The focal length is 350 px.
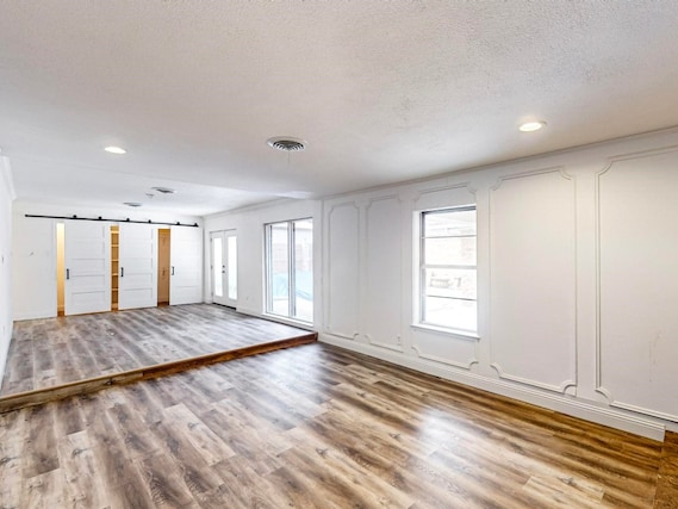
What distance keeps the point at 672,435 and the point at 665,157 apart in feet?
6.58

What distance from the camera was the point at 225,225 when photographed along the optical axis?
8277mm

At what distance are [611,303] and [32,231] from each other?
9.25 meters

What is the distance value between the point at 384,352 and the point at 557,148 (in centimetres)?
298

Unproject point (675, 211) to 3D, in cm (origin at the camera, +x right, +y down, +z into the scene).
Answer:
(244, -31, 251)

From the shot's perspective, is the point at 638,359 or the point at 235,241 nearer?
the point at 638,359

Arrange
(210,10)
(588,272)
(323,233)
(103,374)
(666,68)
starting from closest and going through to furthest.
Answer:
1. (210,10)
2. (666,68)
3. (588,272)
4. (103,374)
5. (323,233)

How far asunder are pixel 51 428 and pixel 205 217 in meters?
6.90

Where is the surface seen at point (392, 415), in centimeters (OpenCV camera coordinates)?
(46, 138, 298)

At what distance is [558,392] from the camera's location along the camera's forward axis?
10.0ft

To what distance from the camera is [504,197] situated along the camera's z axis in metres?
3.41

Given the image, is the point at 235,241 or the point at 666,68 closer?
the point at 666,68

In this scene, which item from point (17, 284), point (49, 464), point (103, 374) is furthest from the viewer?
point (17, 284)

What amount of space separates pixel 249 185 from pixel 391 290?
88.5 inches

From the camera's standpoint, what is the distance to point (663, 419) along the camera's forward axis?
2.54 metres

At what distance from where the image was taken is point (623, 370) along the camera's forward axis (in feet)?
8.90

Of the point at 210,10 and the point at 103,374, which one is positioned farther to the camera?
the point at 103,374

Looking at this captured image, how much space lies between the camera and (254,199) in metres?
6.49

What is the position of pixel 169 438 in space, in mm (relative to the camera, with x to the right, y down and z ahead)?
(-1257, 1366, 2616)

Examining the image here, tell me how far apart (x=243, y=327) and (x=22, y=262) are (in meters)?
4.67

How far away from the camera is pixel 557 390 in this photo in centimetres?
306

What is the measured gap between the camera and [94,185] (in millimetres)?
5289

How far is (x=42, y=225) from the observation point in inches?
278
